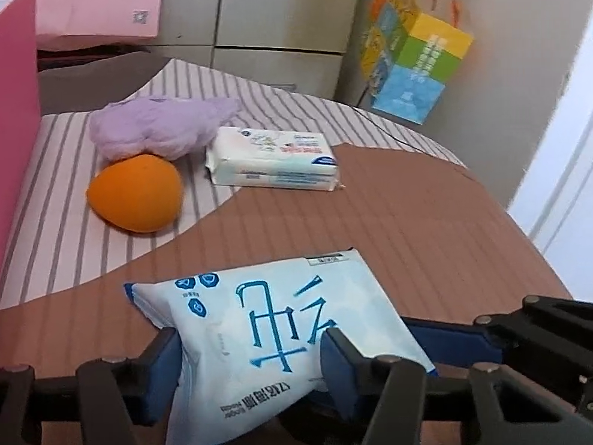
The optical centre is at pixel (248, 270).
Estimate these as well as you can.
Give three numbers, x, y, z, in centimeters: the position of the round orange ball relative to the camera, with axes x forward, y right, z up.

(21.5, -5.4, 2.1)

